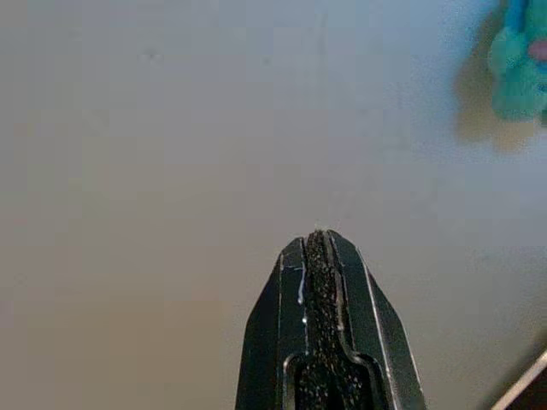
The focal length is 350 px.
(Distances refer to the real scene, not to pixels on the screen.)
**The point at (x=295, y=271) to the point at (x=272, y=296), how far?**
Roughly 0.9cm

**What distance separates the point at (x=295, y=271) from the camera?**
Roughly 8.5cm

**Need depth of the point at (x=279, y=359) from the camera.**
Roughly 6.7cm

**At what distance from the camera does the point at (x=369, y=348) appear?**
Roughly 6.6cm

**Distance of the point at (x=327, y=267) from the lens?**
Roughly 8.4cm

**Which of the point at (x=272, y=296) or the point at (x=320, y=49) is the shorter distance from the camera?**
The point at (x=272, y=296)

**Tell me if the point at (x=274, y=342) is nearer to the camera than 20cm. True or false?**
True

